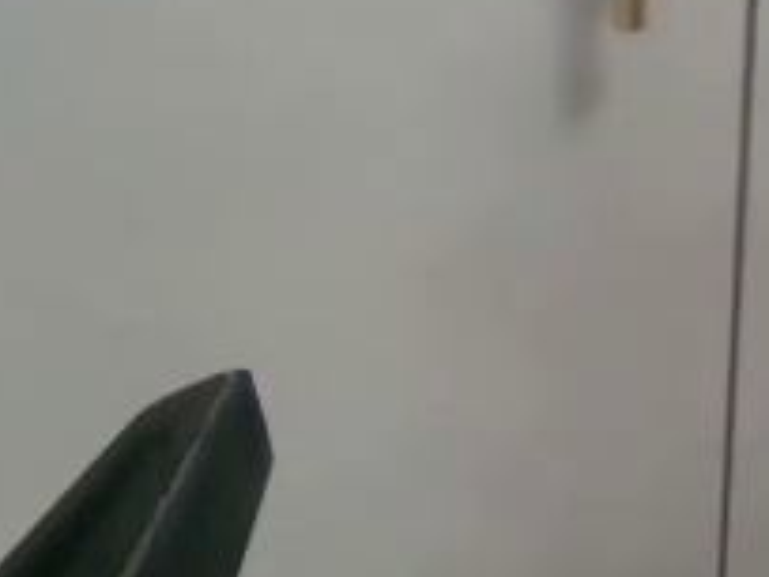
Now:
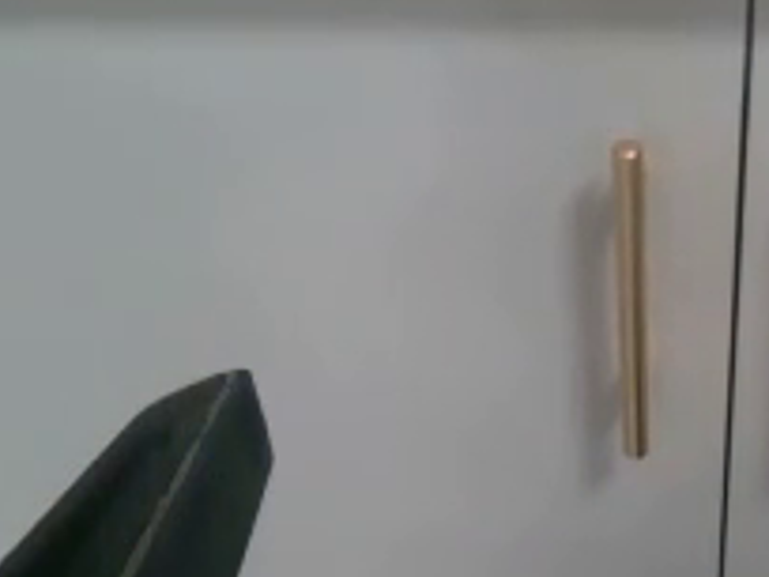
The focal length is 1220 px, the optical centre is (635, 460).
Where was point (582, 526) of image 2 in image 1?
[564, 182]
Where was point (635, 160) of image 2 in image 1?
out of view
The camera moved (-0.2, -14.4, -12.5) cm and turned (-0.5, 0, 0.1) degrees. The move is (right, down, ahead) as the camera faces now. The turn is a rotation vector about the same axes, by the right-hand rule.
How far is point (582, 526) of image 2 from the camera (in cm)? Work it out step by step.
Match in image 1: (564, 182)
Lens distortion: small
Without the rotation = (564, 182) rotated by (0.5, 0, -0.1) degrees = (563, 171)
Shift in y = 171 - 526 = -355 px
Pixels from centre = 171 - 460 = -289 px
Depth = (focal length × move down - pixels from centre × move ahead) / shift = (1220 × (-14.4) - (-289) × (-12.5)) / (-355) = (-17568 - 3612.5) / (-355) = -21180.5 / (-355) = 59.7 cm
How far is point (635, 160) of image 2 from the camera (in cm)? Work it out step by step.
Match in image 1: out of view, so can't triangulate
Depth by eye ≈ 43.0 cm
